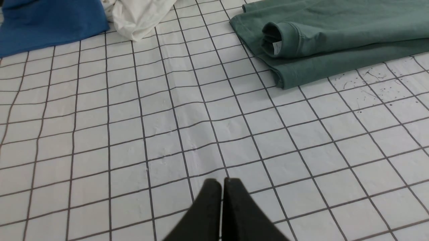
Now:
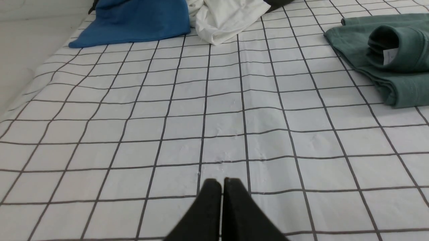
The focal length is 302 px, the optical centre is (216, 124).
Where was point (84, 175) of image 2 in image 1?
[51, 189]
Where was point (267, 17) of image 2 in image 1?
[179, 4]
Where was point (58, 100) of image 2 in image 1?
[0, 123]
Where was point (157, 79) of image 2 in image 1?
[89, 85]
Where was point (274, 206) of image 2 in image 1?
hidden
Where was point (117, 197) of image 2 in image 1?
[85, 202]
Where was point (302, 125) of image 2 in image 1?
[219, 113]
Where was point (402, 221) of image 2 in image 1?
[289, 177]
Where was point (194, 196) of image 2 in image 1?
[148, 190]
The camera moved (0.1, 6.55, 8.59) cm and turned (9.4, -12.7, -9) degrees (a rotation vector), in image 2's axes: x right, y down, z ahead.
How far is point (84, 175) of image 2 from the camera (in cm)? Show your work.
Same point in image 1: (51, 189)
Lens distortion: small
With the camera's turn undone = (51, 189) rotated by (-9.4, 12.7, 9) degrees = (114, 214)
Shift in y = 214 − 175 = 39 px
Pixels from centre = 214 − 124 = 90 px
Depth = (focal length × move down − pixels from centre × move ahead) ÷ shift = (302 × 6.55 − 90 × 8.59) ÷ 39 = (1978.1 − 773.1) ÷ 39 = 1205 ÷ 39 = 30.9 cm
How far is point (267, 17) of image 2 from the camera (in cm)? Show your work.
Same point in image 1: (179, 4)
Lens distortion: small
With the camera's turn undone = (179, 4) rotated by (-9.4, 12.7, 9) degrees = (261, 59)
Shift in y = 59 − 17 = 42 px
Pixels from centre = 59 − 124 = -65 px
Depth = (focal length × move down − pixels from centre × move ahead) ÷ shift = (302 × 6.55 − (-65) × 8.59) ÷ 42 = (1978.1 − (-558.35)) ÷ 42 = 2536.45 ÷ 42 = 60.4 cm
